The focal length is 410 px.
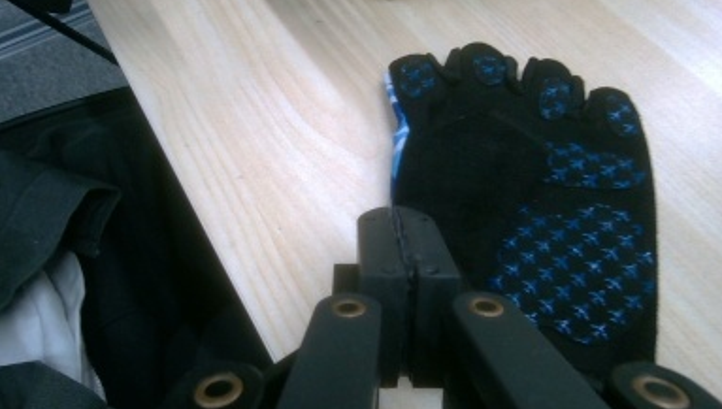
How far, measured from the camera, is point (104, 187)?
22.6 centimetres

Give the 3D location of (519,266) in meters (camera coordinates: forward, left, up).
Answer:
(0.127, -0.049, -0.019)

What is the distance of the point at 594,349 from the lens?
0.117 metres

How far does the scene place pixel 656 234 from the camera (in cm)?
13.3

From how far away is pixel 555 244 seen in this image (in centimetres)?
13.0

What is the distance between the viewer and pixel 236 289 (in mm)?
126

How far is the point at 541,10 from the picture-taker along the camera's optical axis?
18.1cm

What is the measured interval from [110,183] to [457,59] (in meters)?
0.219

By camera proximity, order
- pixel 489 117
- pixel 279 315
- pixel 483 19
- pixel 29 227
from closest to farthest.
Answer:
pixel 279 315 → pixel 489 117 → pixel 483 19 → pixel 29 227

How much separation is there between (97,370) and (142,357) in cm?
2.0

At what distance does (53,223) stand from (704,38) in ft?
1.024

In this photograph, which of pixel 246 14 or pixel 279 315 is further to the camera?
pixel 246 14

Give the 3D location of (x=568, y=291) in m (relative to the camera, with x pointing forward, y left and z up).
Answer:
(0.124, -0.063, -0.026)

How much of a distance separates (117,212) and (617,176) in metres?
0.254

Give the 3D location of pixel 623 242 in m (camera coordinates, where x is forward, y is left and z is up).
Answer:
(0.130, -0.083, -0.012)

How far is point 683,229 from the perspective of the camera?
0.136 meters

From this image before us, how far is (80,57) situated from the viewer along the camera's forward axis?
996 millimetres

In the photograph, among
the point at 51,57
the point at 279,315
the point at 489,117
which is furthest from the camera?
the point at 51,57

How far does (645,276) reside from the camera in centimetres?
12.6

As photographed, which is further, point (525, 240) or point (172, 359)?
point (172, 359)

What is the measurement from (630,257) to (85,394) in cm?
21.2

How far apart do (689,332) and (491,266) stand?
0.060m
